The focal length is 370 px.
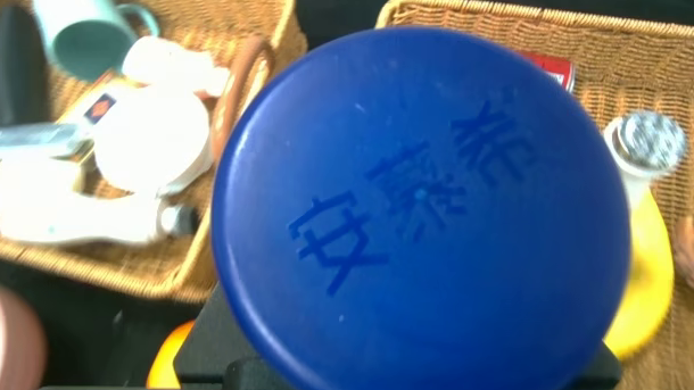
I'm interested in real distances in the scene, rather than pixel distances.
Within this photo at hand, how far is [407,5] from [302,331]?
0.352m

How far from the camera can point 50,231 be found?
326mm

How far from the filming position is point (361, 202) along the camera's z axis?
60 millimetres

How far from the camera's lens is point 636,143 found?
0.174 meters

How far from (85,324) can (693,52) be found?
57.5 cm

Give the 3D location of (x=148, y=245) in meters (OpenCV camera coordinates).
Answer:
(-0.186, 0.047, 0.343)

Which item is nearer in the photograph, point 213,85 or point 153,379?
point 153,379

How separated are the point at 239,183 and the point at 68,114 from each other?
0.441m

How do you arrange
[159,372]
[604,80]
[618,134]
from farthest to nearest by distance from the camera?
[604,80] > [159,372] > [618,134]

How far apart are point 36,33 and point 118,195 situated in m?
0.260

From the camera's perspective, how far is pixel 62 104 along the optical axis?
0.423 metres

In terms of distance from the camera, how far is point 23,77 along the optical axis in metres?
0.415

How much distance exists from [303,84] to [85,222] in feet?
1.115

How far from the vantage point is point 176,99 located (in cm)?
36.6

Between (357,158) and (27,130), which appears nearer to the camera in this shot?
(357,158)

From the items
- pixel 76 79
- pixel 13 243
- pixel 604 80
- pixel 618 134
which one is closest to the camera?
pixel 618 134

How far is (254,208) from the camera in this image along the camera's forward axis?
6.1 centimetres

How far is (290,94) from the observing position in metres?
0.067

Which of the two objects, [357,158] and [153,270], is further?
[153,270]

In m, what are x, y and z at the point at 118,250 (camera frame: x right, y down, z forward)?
(-0.215, 0.053, 0.344)

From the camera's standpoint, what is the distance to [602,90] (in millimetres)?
351

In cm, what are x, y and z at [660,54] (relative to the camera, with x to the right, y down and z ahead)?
(27.1, -12.2, 31.8)

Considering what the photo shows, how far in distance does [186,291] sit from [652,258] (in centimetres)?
34.1
